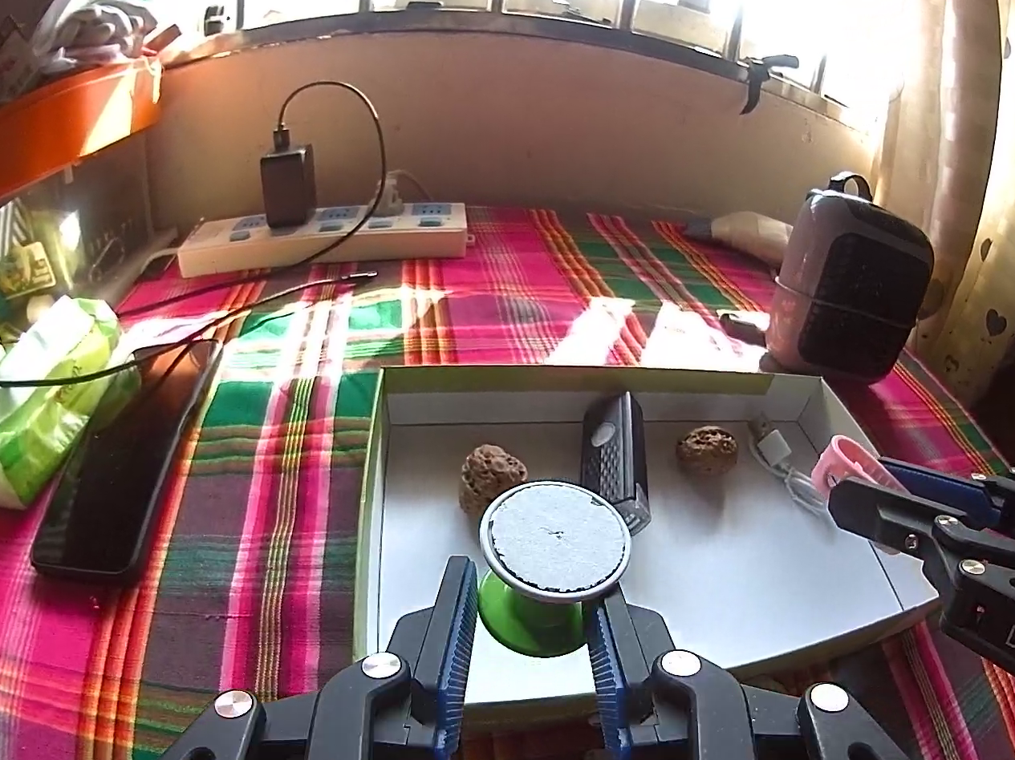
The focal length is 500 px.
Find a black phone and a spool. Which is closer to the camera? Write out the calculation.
Black phone: pixel (119, 523), depth ≈ 16.4 cm
Spool: pixel (552, 541), depth ≈ 10.7 cm
Compare the depths: 10.7 < 16.4
Answer: spool
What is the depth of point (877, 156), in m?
0.419
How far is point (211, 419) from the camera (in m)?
0.223
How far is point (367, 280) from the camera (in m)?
0.337
